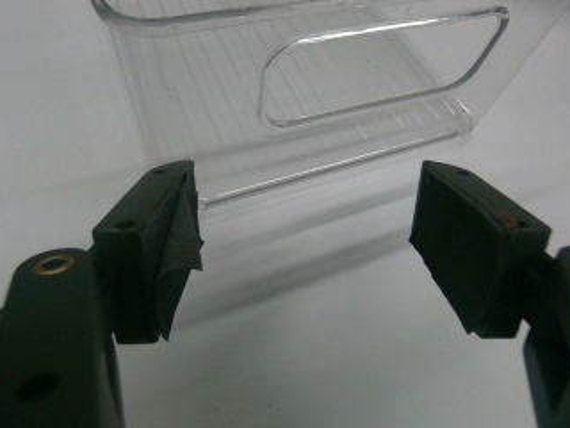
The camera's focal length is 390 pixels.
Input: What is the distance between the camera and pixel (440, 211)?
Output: Roughly 97 millimeters.
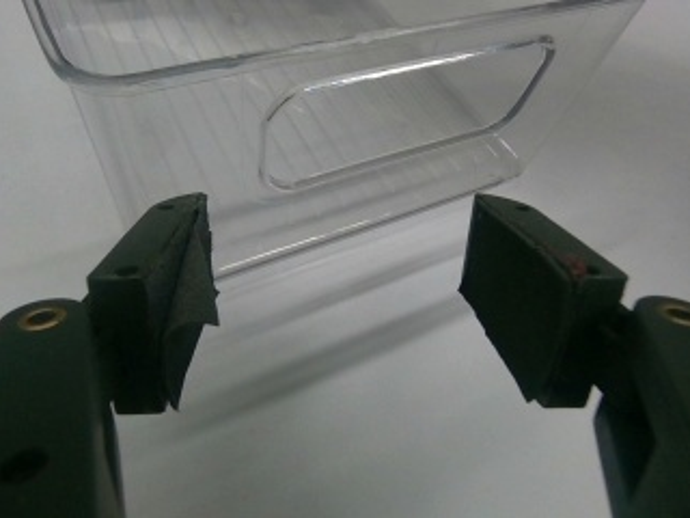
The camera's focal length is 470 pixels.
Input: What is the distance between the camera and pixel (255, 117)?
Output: Roughly 191 millimeters.
